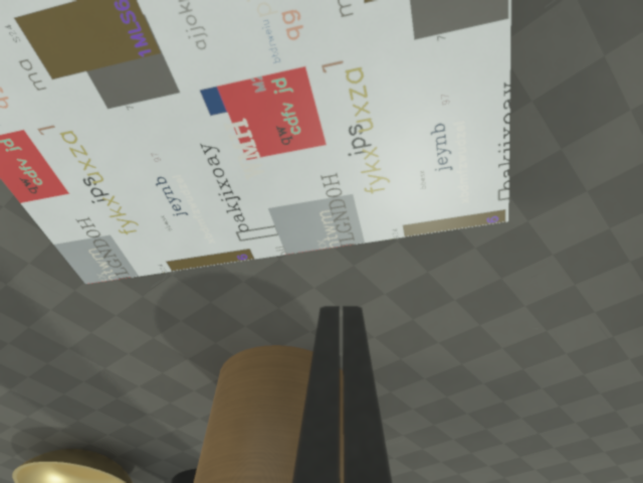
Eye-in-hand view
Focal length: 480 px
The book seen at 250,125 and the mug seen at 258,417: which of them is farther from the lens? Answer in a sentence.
It would be the mug.
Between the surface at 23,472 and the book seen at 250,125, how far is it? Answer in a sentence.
My estimate is 0.390 m.
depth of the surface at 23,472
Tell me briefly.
Around 0.397 m.
